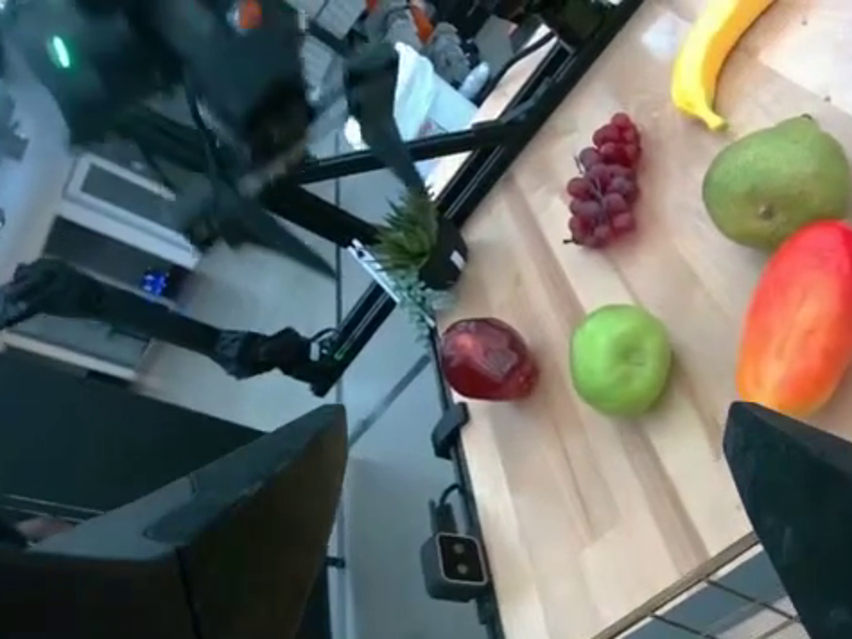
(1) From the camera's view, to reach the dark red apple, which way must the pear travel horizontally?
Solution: left
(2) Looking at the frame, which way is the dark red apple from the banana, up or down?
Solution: down
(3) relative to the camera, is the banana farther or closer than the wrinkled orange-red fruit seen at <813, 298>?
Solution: farther
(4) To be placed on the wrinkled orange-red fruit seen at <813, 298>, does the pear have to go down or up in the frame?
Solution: down
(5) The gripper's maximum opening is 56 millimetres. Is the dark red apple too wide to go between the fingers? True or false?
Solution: True
